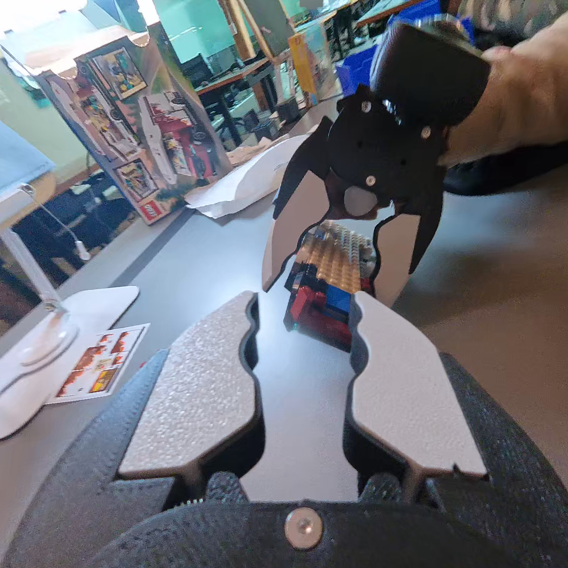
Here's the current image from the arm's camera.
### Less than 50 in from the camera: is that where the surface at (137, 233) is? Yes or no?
Yes.

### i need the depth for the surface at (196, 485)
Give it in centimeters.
6.1 cm.

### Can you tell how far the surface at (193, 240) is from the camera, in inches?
20.8 in.

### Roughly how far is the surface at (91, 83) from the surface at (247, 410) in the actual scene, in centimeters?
67.3 cm.

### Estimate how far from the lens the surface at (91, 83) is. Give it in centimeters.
56.5 cm.

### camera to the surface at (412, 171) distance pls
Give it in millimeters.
203 mm.

